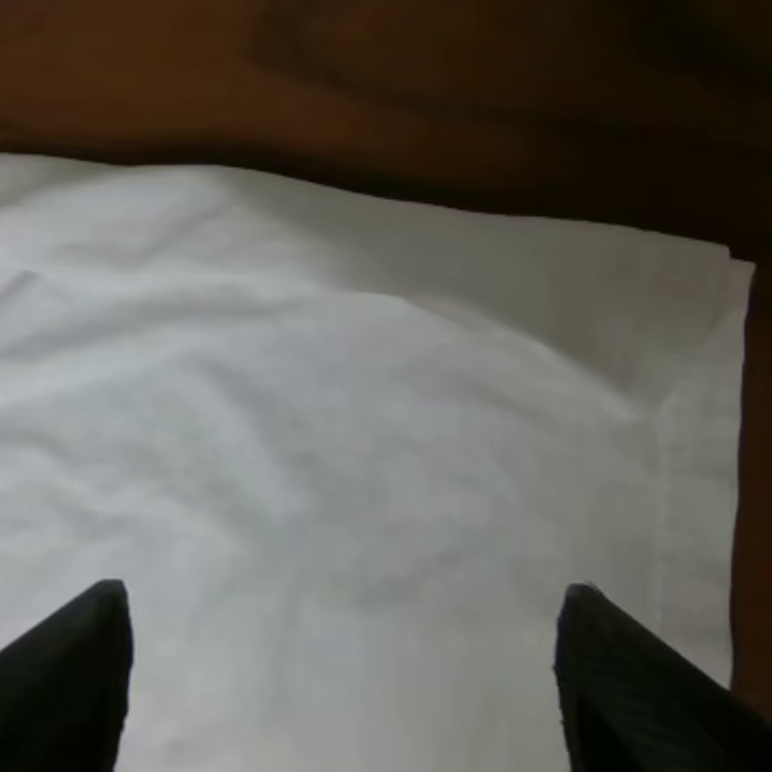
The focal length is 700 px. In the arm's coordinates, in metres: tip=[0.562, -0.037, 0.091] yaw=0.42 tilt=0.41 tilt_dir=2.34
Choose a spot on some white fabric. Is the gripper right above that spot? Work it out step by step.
White fabric: at (339, 410)
Spot straight below the gripper: (398, 494)
Offset right in the picture ≈ -0.016 m
Offset up in the picture ≈ 0.023 m
Picture right, in the arm's axes = (cos(yaw), sin(yaw)) = (cos(0.42), sin(0.42)) = (0.913, 0.408)
Picture up, in the arm's axes = (-sin(yaw), cos(yaw)) = (-0.408, 0.913)
Move = offset right × picture right + offset up × picture up = -0.016 × (0.913, 0.408) + 0.023 × (-0.408, 0.913) = (-0.024, 0.014) m
New position = tip + move = (0.562, -0.037) + (-0.024, 0.014) = (0.538, -0.023) m
Length of the move = √((-0.024)² + 0.014²) = 0.028 m
Lined up (within 0.02 m)? 0.028 ≥ 0.02, so no
